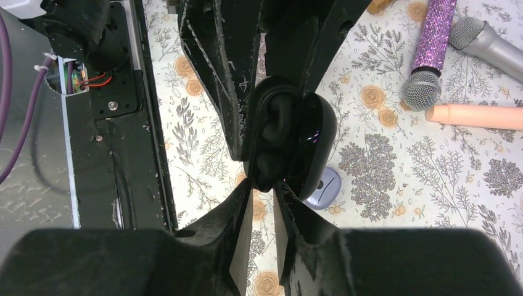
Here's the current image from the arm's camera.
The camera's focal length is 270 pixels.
<question>Am I to the right of the silver microphone at (474, 38), meaning I should slide left? Answer yes or no.</question>
<answer>No</answer>
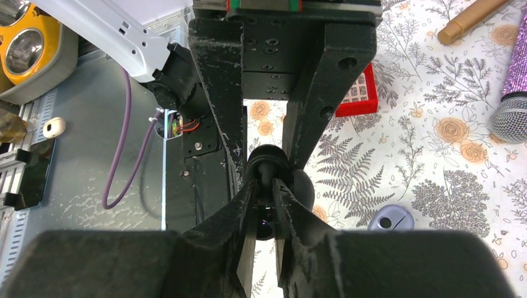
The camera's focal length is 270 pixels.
<question>Am I to the right of the purple glitter microphone at (509, 117), meaning I should slide left? Answer yes or no.</question>
<answer>No</answer>
